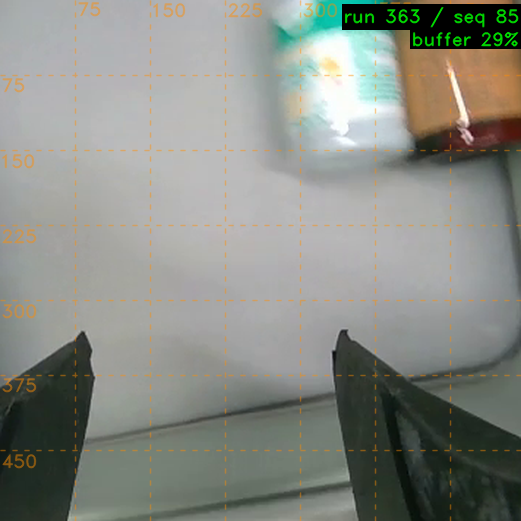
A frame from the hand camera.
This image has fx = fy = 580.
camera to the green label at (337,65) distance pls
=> 19.3 cm
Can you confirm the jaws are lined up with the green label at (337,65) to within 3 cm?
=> No
